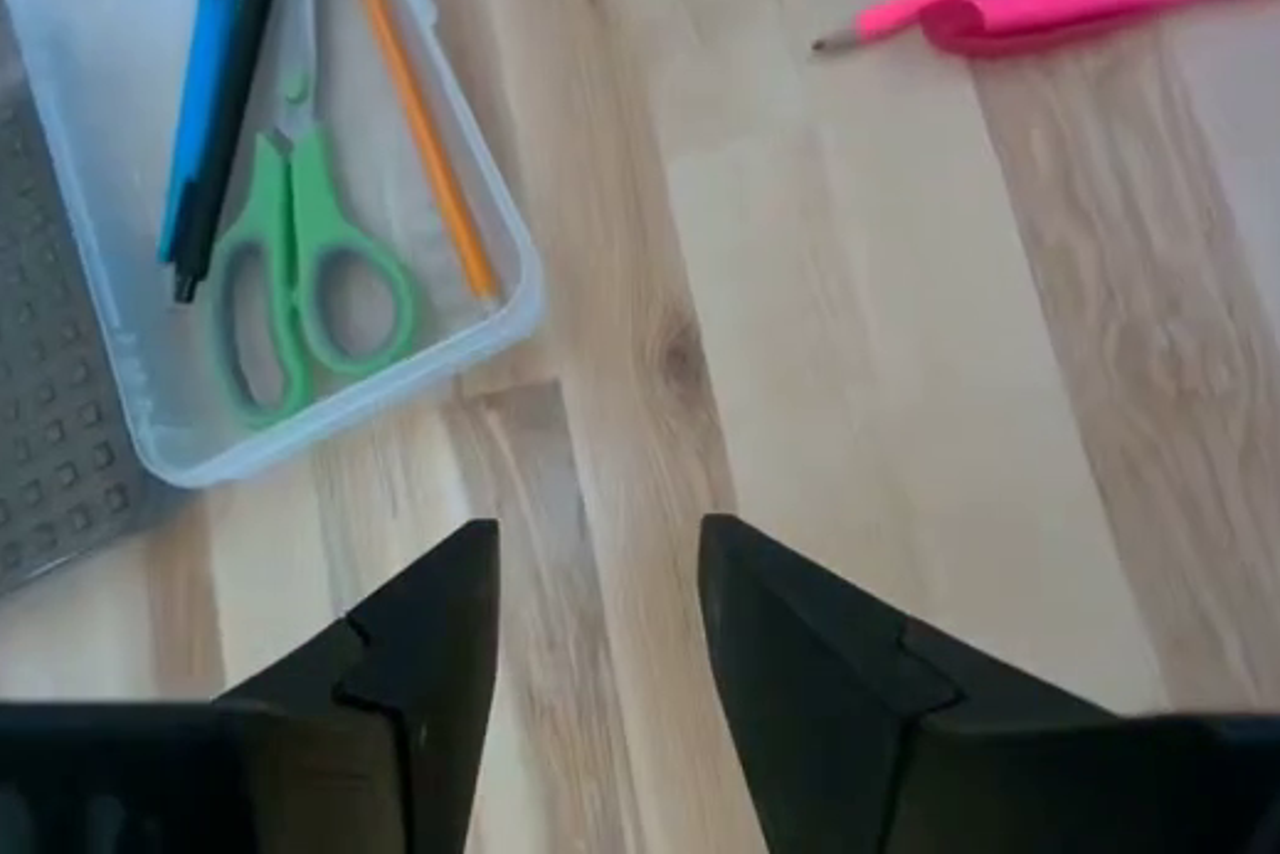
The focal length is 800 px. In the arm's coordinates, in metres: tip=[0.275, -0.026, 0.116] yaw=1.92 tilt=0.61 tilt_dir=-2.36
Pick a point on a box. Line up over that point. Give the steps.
Box: pixel (479, 336)
Spot straight below the gripper: (692, 568)
Offset right in the picture ≈ -0.050 m
Offset up in the picture ≈ 0.061 m
Picture right, in the arm's axes = (cos(yaw), sin(yaw)) = (cos(1.92), sin(1.92)) = (-0.342, 0.940)
Picture up, in the arm's axes = (-sin(yaw), cos(yaw)) = (-0.940, -0.342)
Move = offset right · picture right + offset up · picture up = -0.050 · (-0.342, 0.940) + 0.061 · (-0.940, -0.342) = (-0.040, -0.068) m
New position = tip + move = (0.275, -0.026) + (-0.040, -0.068) = (0.235, -0.094) m
Distance to move = √((-0.040)² + (-0.068)²) = 0.079 m
Lined up before the move (within 0.02 m)? 0.079 ≥ 0.02, so no
